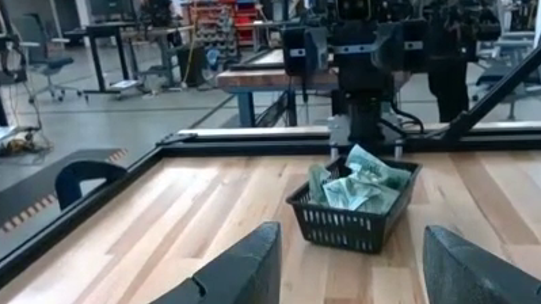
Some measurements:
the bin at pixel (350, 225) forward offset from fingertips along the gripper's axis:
11.9 in
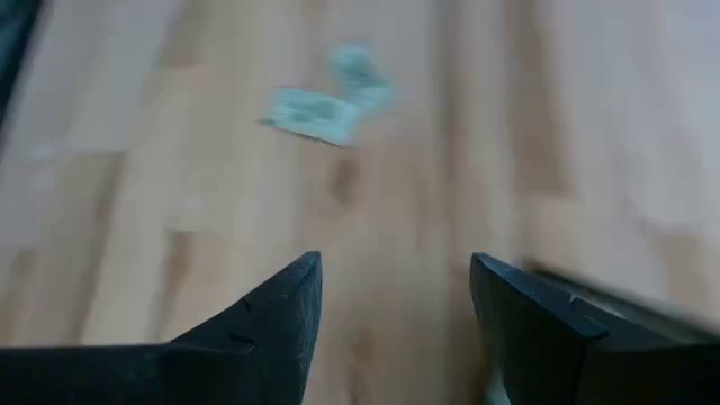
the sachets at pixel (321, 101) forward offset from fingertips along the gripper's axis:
7.0 in
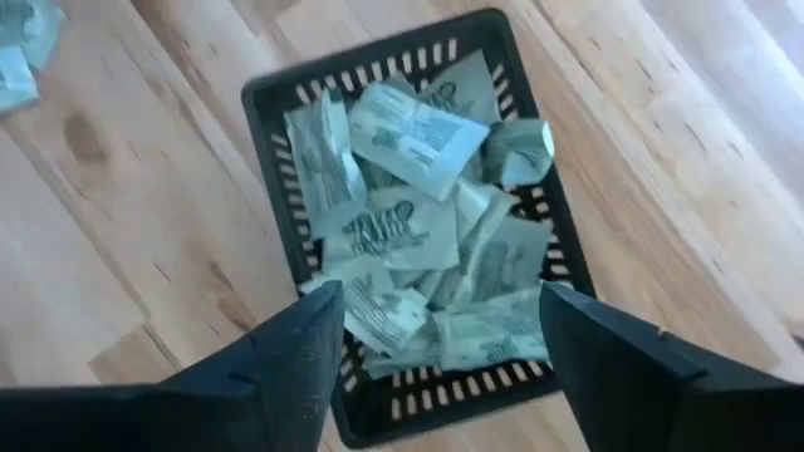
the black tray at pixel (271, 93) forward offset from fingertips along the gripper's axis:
3.3 in
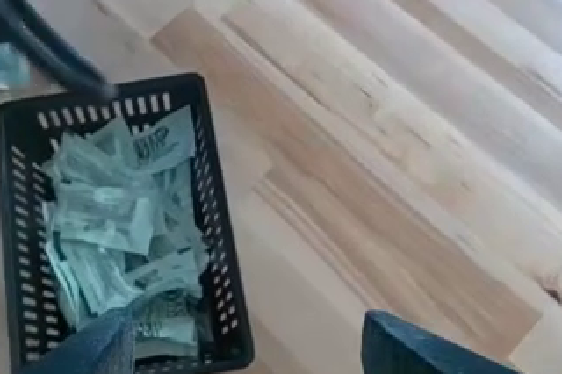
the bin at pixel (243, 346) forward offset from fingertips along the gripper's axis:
5.5 in
